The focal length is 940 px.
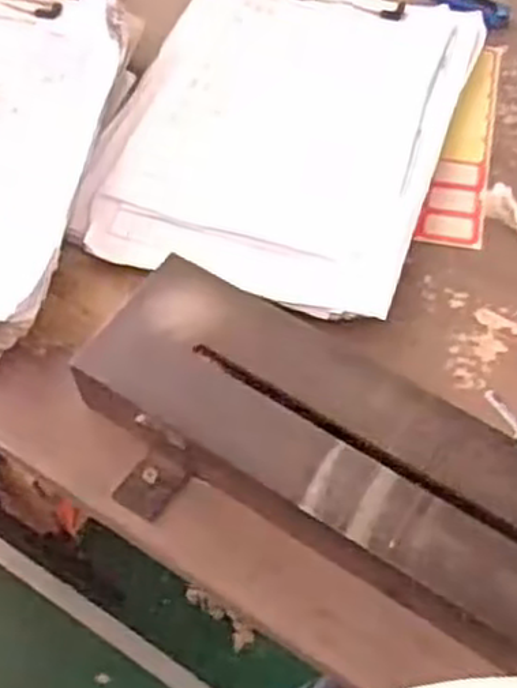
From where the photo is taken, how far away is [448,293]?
61.7 centimetres

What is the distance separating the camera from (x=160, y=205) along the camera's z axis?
2.139 feet

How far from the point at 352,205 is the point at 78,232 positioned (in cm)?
18.7

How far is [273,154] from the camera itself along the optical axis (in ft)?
2.21

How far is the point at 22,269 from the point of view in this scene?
58.3cm

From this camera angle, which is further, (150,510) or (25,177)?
(25,177)

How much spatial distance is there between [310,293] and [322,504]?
157mm

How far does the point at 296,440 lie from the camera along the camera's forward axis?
1.675ft

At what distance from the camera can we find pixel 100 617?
3.642ft

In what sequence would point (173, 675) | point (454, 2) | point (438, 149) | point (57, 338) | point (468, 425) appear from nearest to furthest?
1. point (468, 425)
2. point (57, 338)
3. point (438, 149)
4. point (454, 2)
5. point (173, 675)

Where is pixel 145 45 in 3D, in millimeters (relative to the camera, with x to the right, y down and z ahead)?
(-88, -231, 734)

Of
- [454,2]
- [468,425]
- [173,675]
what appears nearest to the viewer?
[468,425]

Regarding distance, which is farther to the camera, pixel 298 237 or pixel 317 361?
pixel 298 237

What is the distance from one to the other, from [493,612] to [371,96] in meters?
0.39

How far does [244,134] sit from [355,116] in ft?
0.27

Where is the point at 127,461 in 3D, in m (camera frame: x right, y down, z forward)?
(-0.078, 0.070, 0.554)

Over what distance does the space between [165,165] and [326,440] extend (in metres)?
0.26

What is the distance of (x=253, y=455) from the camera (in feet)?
1.66

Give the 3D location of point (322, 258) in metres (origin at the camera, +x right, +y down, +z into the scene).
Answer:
(0.042, -0.056, 0.623)

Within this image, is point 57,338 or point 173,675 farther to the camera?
point 173,675

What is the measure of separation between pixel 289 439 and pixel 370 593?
0.10 metres

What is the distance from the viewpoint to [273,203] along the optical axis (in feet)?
2.15

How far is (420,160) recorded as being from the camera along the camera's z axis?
661 mm
